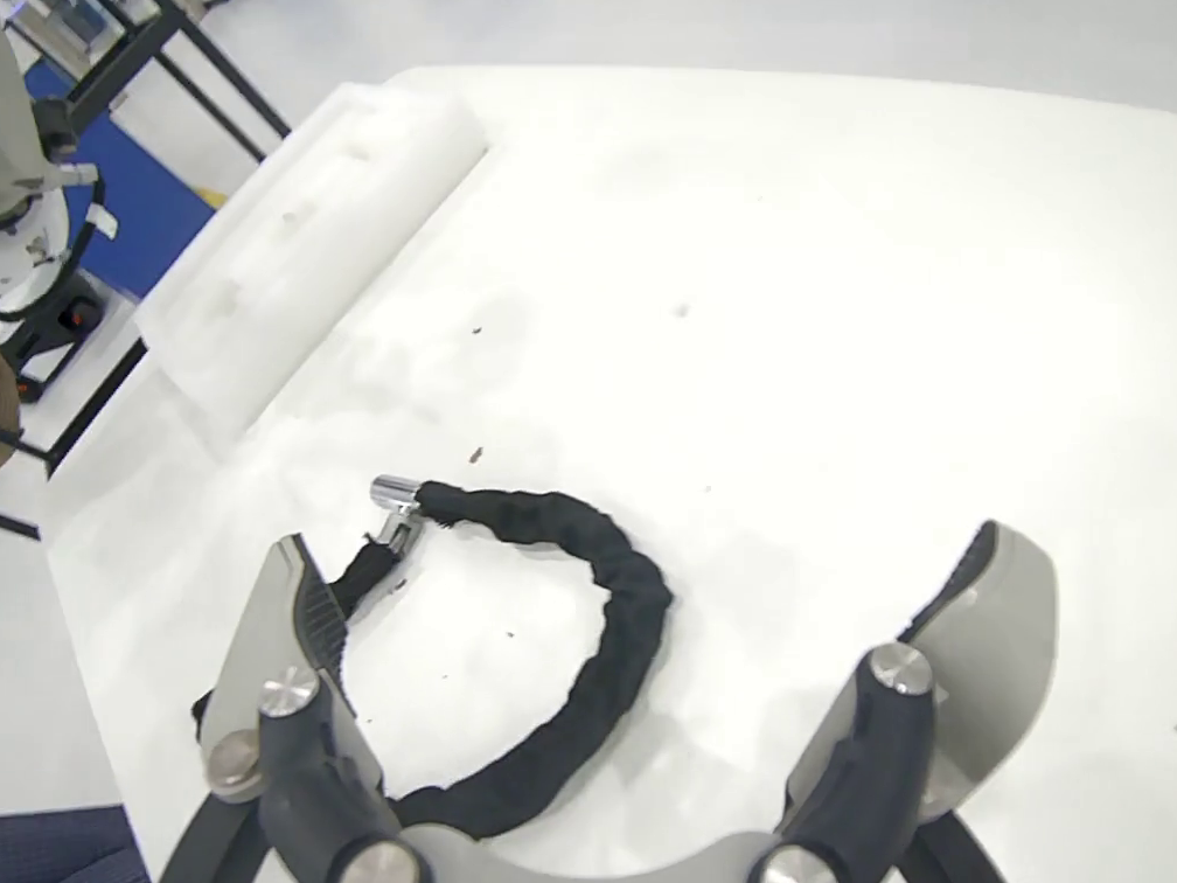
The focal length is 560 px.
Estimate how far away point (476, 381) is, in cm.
33.9
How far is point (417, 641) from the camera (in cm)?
27.9
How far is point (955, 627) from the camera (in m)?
0.08
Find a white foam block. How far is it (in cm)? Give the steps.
Location: (317, 241)
Edges: (177, 387), (429, 94)
Apparent size = √((429 − 177)² + (387 − 94)²) = 386 px
Actual size ≈ 29.4 cm
Distance = focal length × actual size ÷ apparent size = 560 × 29.4 ÷ 386 = 42.7 cm
